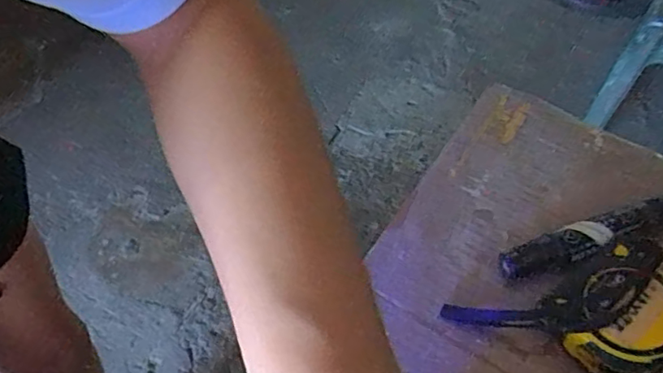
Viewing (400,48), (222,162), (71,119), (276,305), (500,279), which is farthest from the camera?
(400,48)

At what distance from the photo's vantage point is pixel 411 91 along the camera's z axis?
1.506 m

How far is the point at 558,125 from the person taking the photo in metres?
0.423

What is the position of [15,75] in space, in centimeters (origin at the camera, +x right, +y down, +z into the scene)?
(-78.4, -27.5, 137.3)

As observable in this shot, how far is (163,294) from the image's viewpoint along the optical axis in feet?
3.773

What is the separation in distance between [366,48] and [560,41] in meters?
0.560

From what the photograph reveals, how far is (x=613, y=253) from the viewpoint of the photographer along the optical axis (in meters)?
0.326

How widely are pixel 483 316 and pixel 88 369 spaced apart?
61.7 centimetres

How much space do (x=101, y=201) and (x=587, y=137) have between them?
1.140 m

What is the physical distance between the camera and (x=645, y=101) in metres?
1.229

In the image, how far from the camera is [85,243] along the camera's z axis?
1.219 meters

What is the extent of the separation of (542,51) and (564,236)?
1.399m

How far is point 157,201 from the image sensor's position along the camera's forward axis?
1.283 m

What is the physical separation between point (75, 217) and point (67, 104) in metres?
0.326

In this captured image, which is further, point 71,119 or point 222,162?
point 71,119

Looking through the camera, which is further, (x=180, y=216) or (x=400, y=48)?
(x=400, y=48)

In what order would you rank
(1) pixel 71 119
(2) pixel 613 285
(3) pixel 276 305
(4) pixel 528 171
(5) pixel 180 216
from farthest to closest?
(1) pixel 71 119
(5) pixel 180 216
(4) pixel 528 171
(2) pixel 613 285
(3) pixel 276 305

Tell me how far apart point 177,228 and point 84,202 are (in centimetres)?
23.6

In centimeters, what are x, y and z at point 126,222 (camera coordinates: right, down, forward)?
(-46.8, 8.2, 126.0)

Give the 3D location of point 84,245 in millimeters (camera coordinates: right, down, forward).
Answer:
(-544, 129, 1216)

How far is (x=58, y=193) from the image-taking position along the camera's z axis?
128.9 cm

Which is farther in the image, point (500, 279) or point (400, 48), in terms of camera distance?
point (400, 48)

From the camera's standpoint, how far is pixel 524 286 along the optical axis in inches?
13.21
